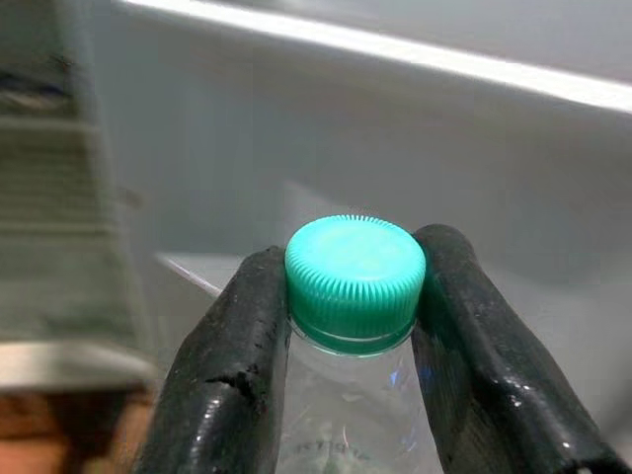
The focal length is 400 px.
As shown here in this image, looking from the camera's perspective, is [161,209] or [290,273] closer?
[290,273]

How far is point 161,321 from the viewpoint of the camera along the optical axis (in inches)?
16.09

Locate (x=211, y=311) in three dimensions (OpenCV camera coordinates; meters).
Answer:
(-0.018, 0.014, 0.070)

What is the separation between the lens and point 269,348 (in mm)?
64

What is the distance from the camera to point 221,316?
6.7cm

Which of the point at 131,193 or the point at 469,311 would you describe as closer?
the point at 469,311

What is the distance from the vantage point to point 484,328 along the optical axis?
0.205 ft

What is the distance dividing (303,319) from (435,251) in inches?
1.23

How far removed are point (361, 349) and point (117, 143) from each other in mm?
285

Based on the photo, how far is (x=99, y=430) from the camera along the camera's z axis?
0.88 meters

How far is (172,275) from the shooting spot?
364mm

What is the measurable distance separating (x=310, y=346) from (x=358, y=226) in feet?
0.10

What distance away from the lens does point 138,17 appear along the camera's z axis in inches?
9.86

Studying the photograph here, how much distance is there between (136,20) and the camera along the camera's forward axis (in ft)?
0.83

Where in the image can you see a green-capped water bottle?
(355, 295)

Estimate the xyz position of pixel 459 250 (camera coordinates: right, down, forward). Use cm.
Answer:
(3.1, 0.3, 8.2)

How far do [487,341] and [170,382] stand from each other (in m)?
0.05
